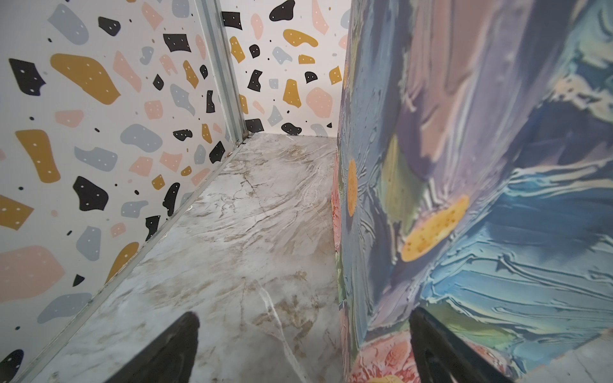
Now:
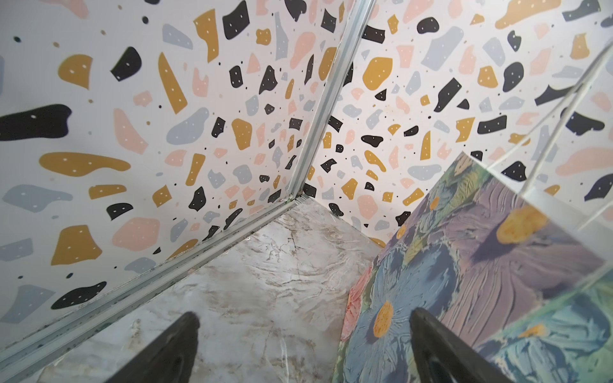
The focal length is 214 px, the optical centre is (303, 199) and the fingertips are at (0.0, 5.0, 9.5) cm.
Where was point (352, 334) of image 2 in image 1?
[341, 235]
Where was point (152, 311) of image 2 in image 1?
[74, 352]
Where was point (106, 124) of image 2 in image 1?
out of view
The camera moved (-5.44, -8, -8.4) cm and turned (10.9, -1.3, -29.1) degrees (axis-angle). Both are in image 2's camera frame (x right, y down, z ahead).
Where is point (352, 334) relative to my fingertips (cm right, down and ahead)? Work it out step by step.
In image 1: (341, 235)
Lens distortion: small, but non-square pixels can throw off triangulation
Depth ≈ 27.8 cm
Right of the camera ≈ 6.4 cm
Down from the camera ≈ 16.3 cm
Offset = (right, down, depth) - fingertips = (6.4, 16.3, 27.8) - (0.0, 5.0, 9.5) = (6.4, 11.3, 18.3) cm
Between the fingers? no
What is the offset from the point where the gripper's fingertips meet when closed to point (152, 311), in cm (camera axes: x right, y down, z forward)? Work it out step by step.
In image 1: (74, 352)
Lens distortion: small
Corrected for the turn = (74, 352) rotated by (-10.9, 1.3, 29.1) degrees = (2, 264)
Shift in x = 2 - 152 = -150 px
Pixels from centre = 2 - 303 = -301 px
Depth = (focal length * move right - pixels from centre * move ahead) / shift = (214 * (-5.44) - (-301) * (-8.4)) / (-150) = (-1164.16 - 2528.4) / (-150) = -3692.56 / (-150) = 24.6 cm
Right of the camera ≈ -17.3 cm
Down from the camera ≈ 12.0 cm
Offset = (right, down, depth) - fingertips = (-17.3, 12.0, 24.6) - (0.0, 5.0, 9.5) = (-17.3, 7.0, 15.1) cm
Between the fingers? no
